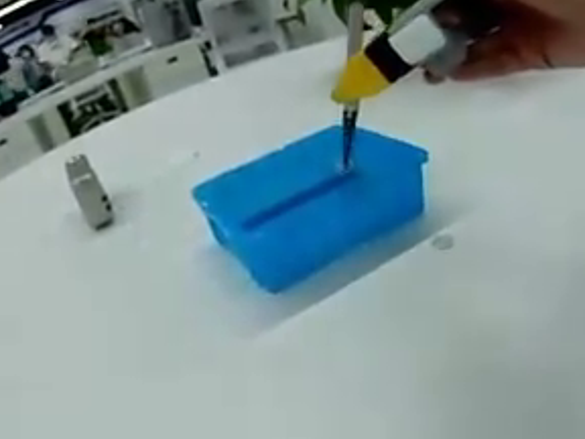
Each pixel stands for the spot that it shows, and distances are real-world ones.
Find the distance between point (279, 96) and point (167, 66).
Approx. 2.089 m.
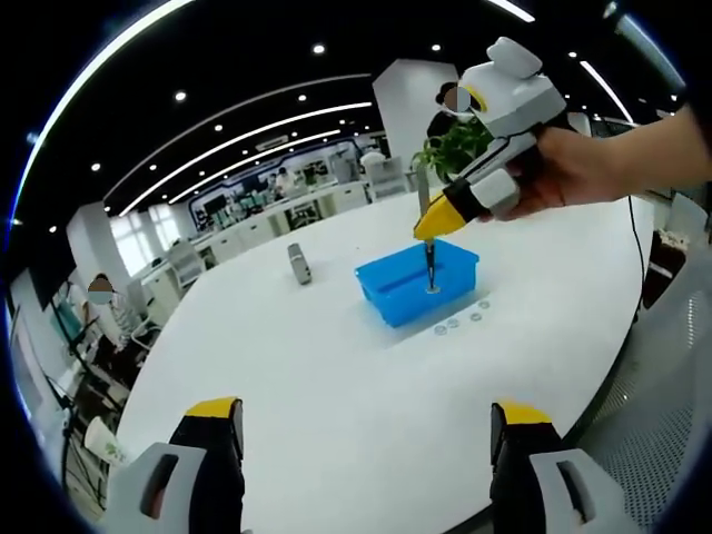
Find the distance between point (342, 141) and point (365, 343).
Approx. 5.638 m.
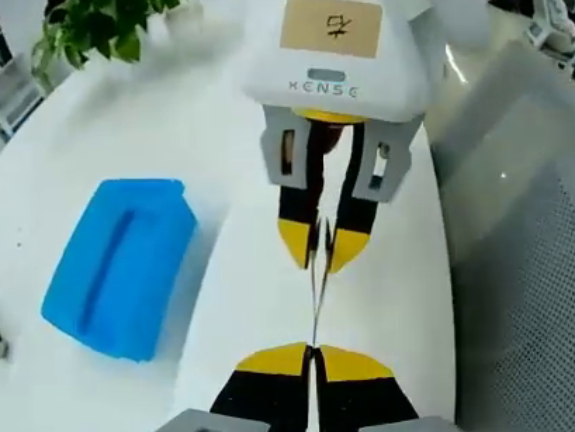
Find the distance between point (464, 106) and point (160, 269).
Approx. 0.345 m.
